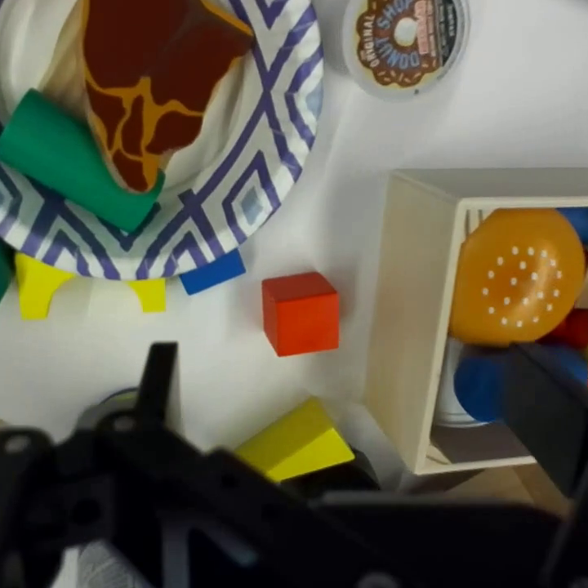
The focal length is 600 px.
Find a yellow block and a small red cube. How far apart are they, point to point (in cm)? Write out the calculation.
Yellow block: at (299, 446), depth ≈ 30.7 cm
Small red cube: at (299, 296), depth ≈ 27.7 cm
Offset in the image plane ≈ 7.7 cm
Depth offset = 30.7 - 27.7 = 3.0 cm
Distance = √(offset in the image plane² + depth offset²) = √(7.7² + 3.0²) = 8.3 cm
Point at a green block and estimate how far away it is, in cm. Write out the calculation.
Pixel: (45, 145)
Edge pixels: (10, 120), (151, 207)
Apparent span = √((151 - 10)² + (207 - 120)²) = 166 px
Actual span ≈ 6.0 cm
Distance from the camera = focal length × actual span / apparent span = 600 × 6.0 / 166 = 21.7 cm
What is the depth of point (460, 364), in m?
0.277
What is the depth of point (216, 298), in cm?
29.9
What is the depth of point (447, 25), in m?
0.222
